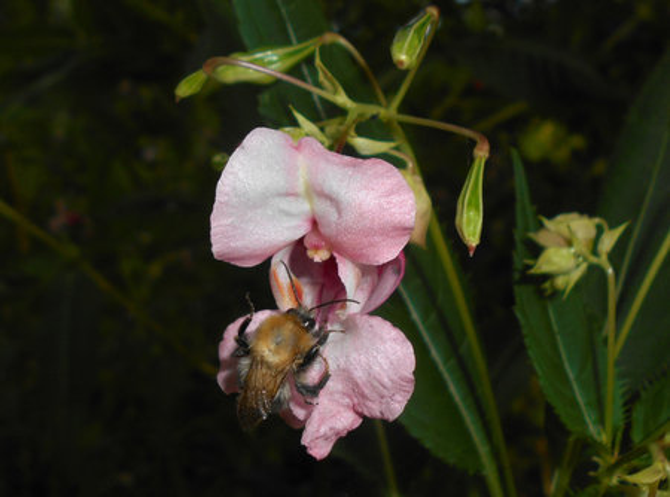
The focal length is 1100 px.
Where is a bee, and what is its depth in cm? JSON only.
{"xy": [279, 359], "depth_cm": 17.8}
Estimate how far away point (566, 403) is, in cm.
18.9
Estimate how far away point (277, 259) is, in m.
0.179
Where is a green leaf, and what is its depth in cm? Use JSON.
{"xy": [559, 337], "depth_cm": 19.6}
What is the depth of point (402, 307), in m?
0.197
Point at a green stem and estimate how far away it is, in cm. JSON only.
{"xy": [611, 350], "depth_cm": 18.5}
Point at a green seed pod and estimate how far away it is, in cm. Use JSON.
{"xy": [471, 206], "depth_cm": 16.0}
